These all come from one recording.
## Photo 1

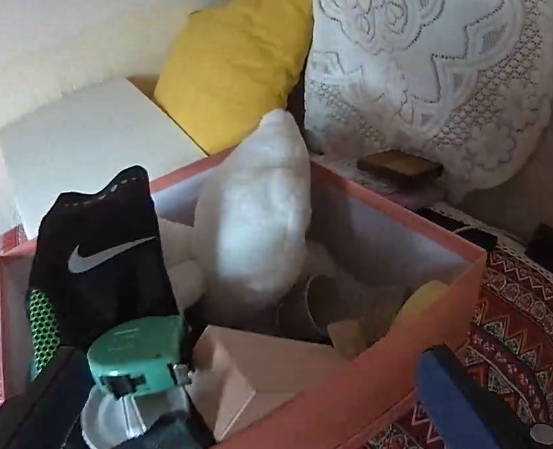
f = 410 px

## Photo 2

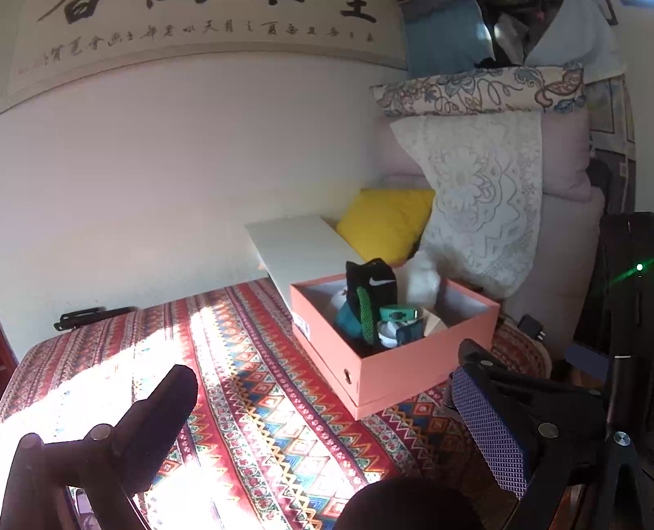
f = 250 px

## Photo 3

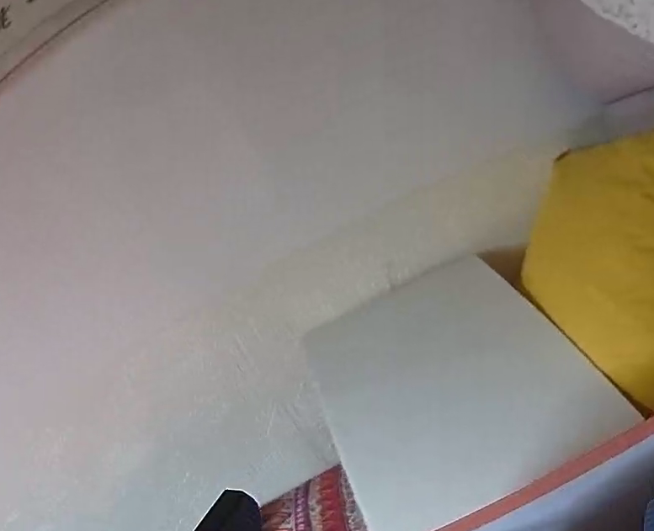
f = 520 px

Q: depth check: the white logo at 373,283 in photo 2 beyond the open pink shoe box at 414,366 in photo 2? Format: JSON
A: {"result": true}
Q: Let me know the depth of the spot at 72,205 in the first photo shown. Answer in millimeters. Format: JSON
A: {"result_mm": 273}
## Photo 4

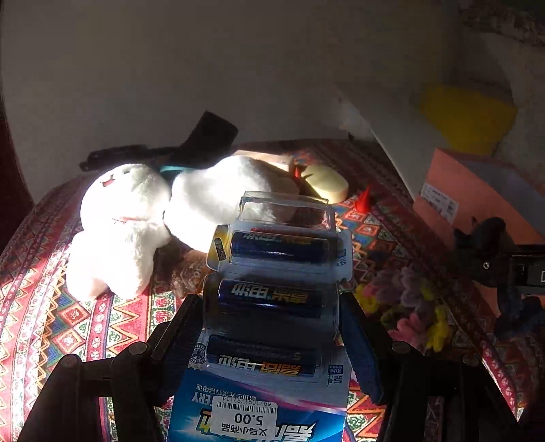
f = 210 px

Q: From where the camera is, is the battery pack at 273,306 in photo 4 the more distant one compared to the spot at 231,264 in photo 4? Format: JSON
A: {"result": false}
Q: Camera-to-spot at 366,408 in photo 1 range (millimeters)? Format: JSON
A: {"result_mm": 257}
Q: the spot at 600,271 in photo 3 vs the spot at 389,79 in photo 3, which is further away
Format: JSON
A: {"result": "spot at 389,79 in photo 3"}
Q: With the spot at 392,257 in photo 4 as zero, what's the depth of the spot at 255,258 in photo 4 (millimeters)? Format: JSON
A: {"result_mm": -148}
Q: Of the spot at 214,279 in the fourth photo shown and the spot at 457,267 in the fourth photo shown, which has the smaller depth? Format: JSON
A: {"result": "spot at 214,279 in the fourth photo shown"}
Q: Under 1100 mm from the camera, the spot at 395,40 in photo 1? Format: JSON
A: {"result": true}
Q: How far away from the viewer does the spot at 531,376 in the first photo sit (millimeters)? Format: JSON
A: {"result_mm": 323}
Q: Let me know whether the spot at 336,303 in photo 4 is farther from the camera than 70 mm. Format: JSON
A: {"result": true}
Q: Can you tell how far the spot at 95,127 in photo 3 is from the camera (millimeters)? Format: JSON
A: {"result_mm": 757}
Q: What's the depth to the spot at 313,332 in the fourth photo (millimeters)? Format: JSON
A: {"result_mm": 96}
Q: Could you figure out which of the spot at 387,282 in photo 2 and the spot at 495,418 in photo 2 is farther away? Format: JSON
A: {"result": "spot at 387,282 in photo 2"}
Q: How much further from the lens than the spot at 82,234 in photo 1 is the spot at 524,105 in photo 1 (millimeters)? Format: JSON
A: {"result_mm": 159}
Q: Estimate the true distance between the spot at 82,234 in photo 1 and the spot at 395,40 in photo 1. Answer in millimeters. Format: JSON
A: {"result_mm": 457}
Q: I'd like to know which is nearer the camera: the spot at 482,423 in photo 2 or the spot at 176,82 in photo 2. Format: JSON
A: {"result": "spot at 482,423 in photo 2"}
